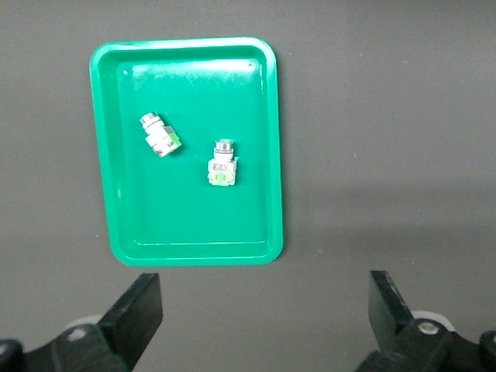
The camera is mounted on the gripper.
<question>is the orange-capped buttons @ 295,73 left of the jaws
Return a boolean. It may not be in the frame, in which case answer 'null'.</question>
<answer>null</answer>
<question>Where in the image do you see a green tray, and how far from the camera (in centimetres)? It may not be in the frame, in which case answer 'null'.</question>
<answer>192,240, 56.6cm</answer>
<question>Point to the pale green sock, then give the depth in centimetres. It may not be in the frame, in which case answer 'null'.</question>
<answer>null</answer>
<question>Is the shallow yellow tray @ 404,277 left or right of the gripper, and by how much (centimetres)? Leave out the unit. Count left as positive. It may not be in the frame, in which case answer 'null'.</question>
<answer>null</answer>
